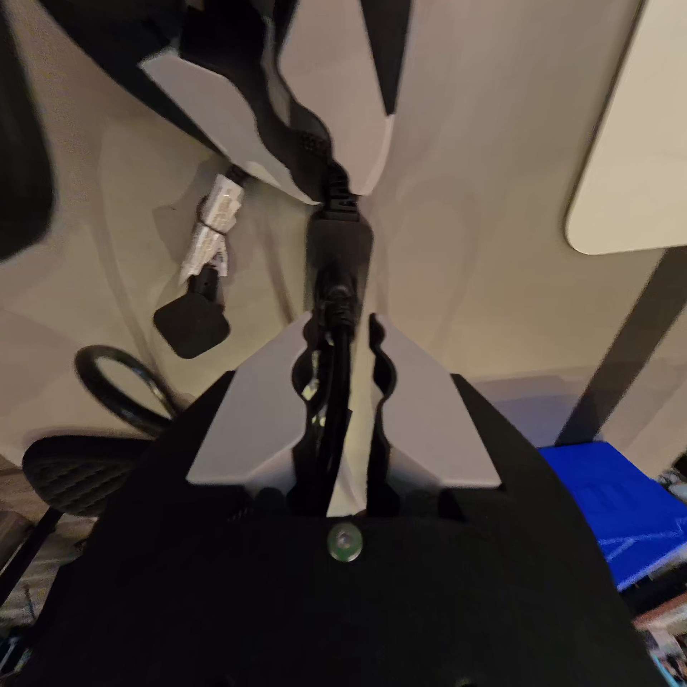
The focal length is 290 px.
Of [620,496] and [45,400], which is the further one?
[620,496]

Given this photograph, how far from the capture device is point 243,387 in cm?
8.7

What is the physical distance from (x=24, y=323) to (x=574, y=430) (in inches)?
20.30

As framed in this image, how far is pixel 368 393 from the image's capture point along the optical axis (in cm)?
26.9

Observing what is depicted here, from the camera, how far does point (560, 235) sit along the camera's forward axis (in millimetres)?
194

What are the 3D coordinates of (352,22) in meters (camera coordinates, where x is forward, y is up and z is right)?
(0.074, 0.083, 0.002)

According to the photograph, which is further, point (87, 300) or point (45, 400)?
point (45, 400)

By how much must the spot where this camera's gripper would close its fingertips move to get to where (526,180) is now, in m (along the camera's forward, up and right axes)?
(0.020, 0.083, 0.109)

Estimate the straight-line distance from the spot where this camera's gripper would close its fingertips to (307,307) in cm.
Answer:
4.5

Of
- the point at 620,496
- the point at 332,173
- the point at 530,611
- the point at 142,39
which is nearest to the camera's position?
the point at 530,611

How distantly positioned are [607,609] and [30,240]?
100mm

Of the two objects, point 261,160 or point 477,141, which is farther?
point 477,141

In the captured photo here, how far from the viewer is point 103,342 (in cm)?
21.5

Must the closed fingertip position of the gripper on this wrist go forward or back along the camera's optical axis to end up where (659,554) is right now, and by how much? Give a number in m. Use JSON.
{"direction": "forward", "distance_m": 0.152}

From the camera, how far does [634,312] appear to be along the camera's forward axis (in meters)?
0.237

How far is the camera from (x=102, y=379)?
6.88 inches

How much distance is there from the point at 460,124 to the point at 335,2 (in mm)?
111

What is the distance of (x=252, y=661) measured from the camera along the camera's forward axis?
3.8cm

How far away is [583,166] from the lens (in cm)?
17.0

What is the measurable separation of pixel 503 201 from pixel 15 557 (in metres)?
0.826

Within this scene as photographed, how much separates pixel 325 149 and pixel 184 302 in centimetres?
11.2

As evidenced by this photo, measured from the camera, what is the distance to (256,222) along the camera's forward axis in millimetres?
175

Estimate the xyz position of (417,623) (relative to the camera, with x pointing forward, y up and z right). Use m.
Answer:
(0.041, -0.040, 0.010)

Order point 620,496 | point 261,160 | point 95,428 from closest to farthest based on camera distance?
point 261,160 < point 95,428 < point 620,496

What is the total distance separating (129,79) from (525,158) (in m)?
0.190

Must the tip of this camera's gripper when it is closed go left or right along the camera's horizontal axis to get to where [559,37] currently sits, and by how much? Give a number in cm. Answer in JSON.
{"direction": "right", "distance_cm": 10.2}

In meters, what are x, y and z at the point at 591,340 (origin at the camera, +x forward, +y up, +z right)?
(0.251, 0.003, 0.216)
